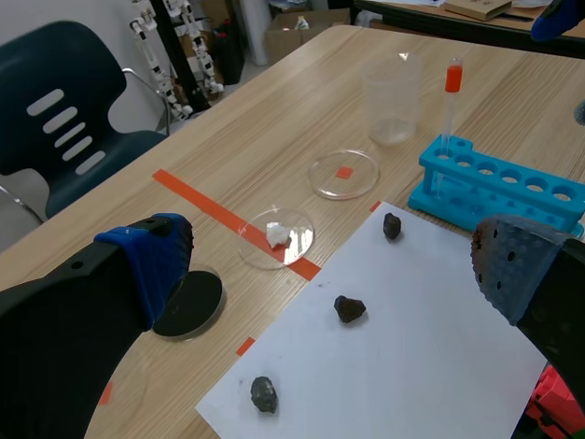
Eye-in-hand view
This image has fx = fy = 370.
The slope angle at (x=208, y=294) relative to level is 5 deg.
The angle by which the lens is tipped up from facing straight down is 44 deg.
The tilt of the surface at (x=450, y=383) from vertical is 90 deg.
